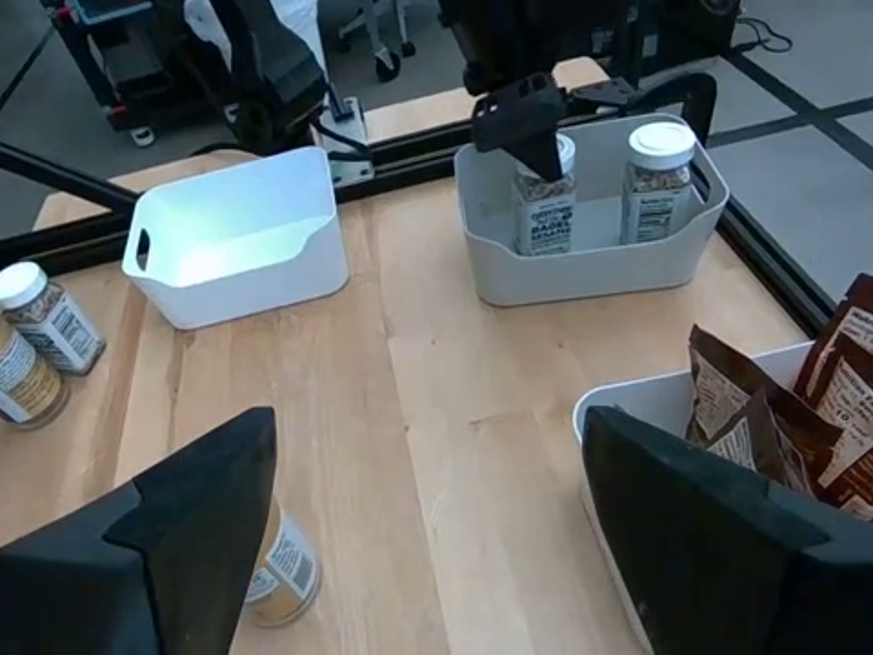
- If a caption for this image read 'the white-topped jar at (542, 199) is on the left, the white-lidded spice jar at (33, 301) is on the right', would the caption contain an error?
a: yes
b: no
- a
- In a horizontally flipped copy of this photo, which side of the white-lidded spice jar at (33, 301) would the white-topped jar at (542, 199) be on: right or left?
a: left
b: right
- a
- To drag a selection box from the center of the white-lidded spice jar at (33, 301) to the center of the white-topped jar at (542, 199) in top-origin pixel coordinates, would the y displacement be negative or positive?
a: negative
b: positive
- a
